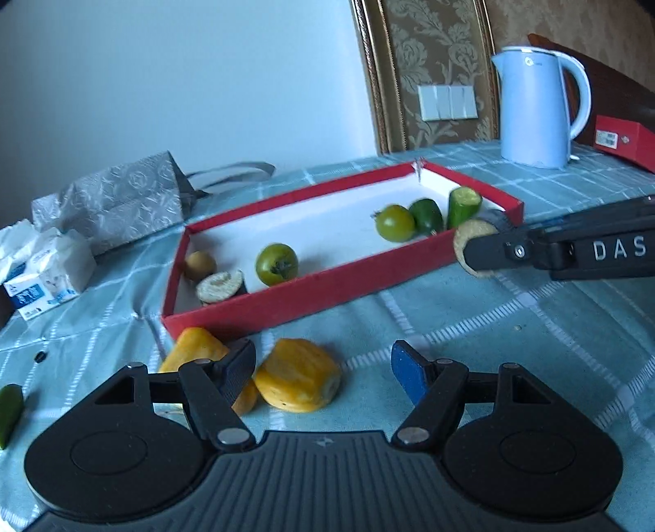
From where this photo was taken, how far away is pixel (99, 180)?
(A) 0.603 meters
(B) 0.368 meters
(B) 0.368 meters
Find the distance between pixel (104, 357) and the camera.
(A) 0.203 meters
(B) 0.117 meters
(A) 0.203 meters
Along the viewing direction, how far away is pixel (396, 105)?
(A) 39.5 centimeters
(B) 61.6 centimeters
(B) 61.6 centimeters
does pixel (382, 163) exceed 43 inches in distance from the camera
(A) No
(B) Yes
(A) No
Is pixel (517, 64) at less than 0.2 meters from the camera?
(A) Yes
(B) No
(B) No
